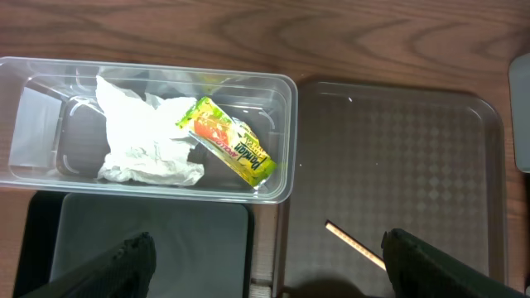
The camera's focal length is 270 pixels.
The snack wrapper has a depth from the camera of 35.5cm.
To be in line with the snack wrapper, the fingertips should slide 5.4cm left.
